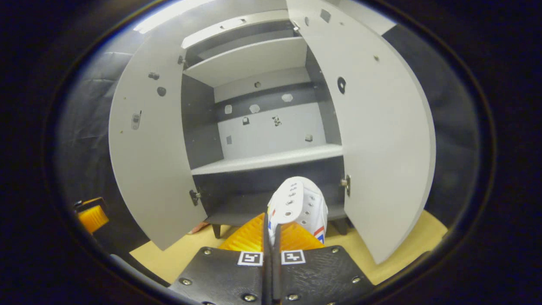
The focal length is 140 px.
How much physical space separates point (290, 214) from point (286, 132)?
0.550 m

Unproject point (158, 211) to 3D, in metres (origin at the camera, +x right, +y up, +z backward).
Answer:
(-0.264, -0.155, -0.215)

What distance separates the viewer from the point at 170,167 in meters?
0.302

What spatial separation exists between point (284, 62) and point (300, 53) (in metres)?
0.100

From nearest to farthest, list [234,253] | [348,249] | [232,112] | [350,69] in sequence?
[234,253], [350,69], [348,249], [232,112]

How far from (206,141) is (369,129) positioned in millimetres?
564

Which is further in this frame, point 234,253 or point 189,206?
point 189,206

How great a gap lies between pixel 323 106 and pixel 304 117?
142 mm

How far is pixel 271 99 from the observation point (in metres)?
0.622

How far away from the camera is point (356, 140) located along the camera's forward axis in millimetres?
243

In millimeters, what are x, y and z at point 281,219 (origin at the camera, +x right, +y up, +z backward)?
(10, -69, -115)

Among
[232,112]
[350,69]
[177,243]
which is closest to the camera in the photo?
[350,69]

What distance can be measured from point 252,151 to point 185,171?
36.4 cm

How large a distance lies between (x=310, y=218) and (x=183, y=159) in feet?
1.291

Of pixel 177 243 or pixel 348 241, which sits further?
pixel 177 243

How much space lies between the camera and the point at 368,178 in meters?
0.204

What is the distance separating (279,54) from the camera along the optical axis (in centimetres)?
43.4

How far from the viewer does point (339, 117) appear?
308 mm

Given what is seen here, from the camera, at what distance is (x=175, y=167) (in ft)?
1.062

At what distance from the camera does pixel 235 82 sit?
0.622m

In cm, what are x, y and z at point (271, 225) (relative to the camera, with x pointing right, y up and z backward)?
(0.1, -7.6, -11.3)

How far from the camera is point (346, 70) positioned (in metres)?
0.183

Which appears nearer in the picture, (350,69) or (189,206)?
(350,69)
